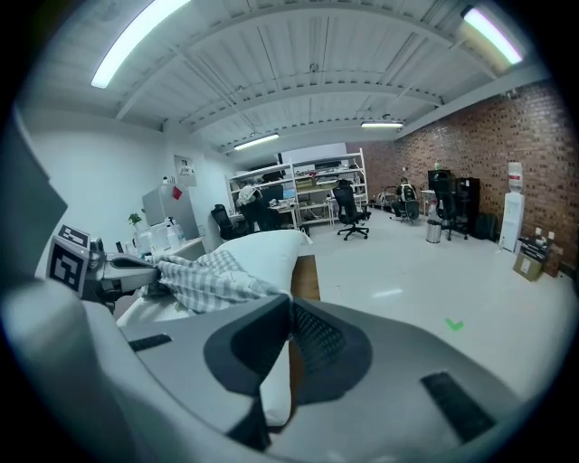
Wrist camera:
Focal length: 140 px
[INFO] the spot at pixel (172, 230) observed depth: 37.1 inches
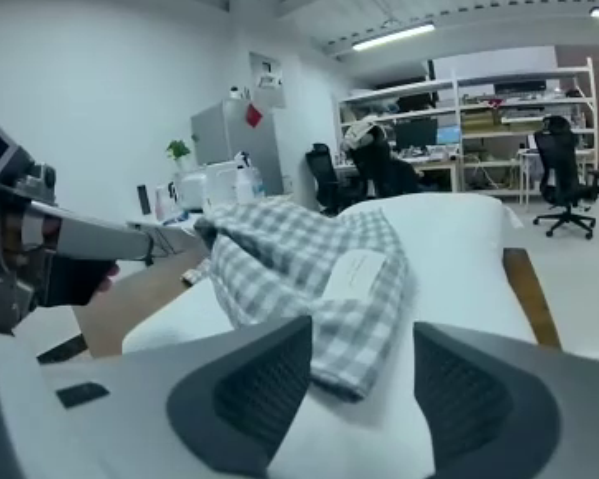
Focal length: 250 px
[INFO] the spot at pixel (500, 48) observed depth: 87.0 inches
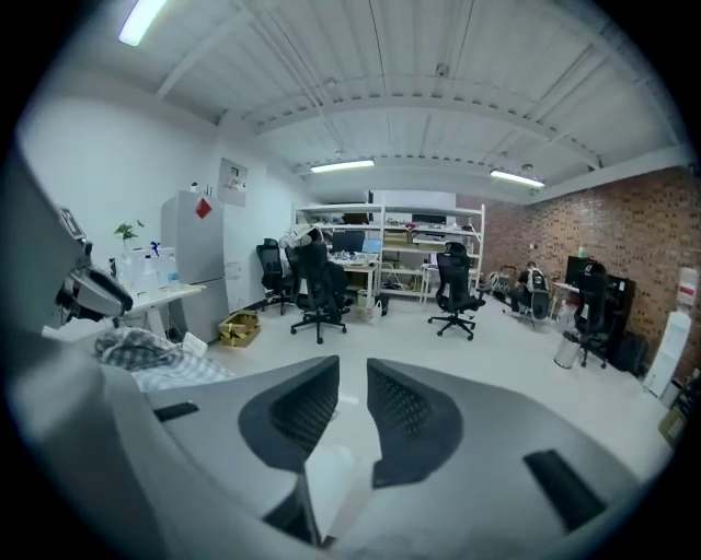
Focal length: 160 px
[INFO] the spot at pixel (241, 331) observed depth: 54.7 inches
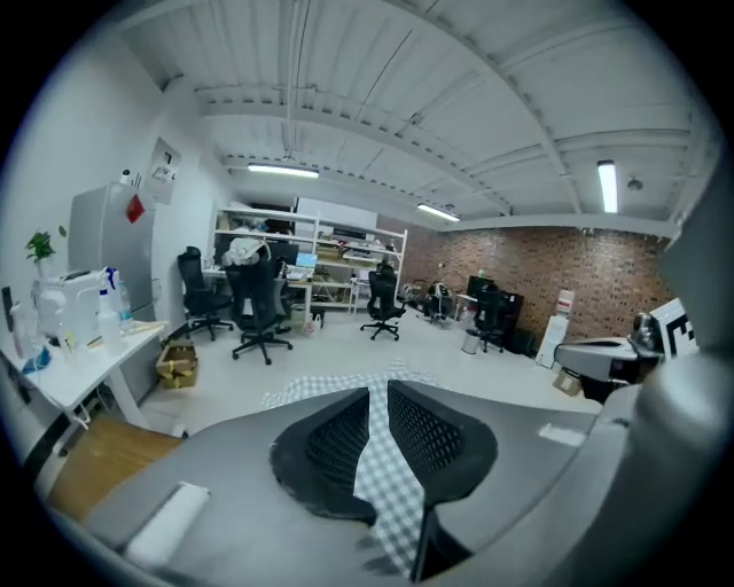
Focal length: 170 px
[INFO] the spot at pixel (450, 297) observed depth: 136.0 inches
